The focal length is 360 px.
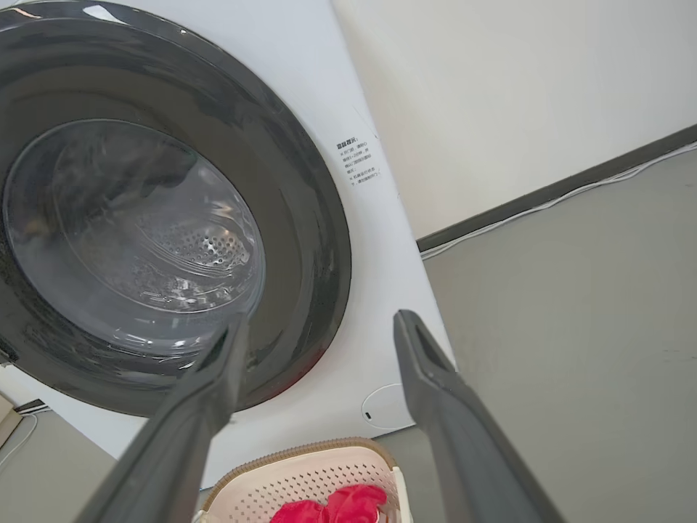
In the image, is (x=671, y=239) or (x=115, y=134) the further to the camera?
(x=671, y=239)

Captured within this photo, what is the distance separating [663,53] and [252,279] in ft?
3.10

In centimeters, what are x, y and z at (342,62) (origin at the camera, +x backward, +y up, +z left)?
(-31.5, 17.6, 0.6)

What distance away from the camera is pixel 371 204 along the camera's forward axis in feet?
1.26

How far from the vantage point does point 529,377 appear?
23.90 inches

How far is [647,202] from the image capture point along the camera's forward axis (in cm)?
79.1

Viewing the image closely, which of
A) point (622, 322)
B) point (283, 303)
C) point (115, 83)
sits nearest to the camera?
point (115, 83)

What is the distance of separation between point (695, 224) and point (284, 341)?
30.98 inches

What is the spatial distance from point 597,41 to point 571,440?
0.74 meters

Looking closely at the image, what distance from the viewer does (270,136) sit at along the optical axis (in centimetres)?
30.4

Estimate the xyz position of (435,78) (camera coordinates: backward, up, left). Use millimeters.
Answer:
(-738, 372, -176)

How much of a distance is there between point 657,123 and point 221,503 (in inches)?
45.19

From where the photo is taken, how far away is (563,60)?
0.75 metres

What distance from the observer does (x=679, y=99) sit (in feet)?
2.66

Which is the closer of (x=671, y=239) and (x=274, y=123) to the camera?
(x=274, y=123)

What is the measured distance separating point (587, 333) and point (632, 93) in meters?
0.55

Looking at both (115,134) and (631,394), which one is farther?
(631,394)

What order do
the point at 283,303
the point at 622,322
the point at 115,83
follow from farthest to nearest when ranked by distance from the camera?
the point at 622,322, the point at 283,303, the point at 115,83

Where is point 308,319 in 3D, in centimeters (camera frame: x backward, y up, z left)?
(-41.5, -6.8, 4.8)

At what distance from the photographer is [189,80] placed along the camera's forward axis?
0.28m

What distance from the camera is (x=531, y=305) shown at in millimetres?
715

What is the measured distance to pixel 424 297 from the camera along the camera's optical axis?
0.46m

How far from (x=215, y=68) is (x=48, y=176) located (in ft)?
0.81
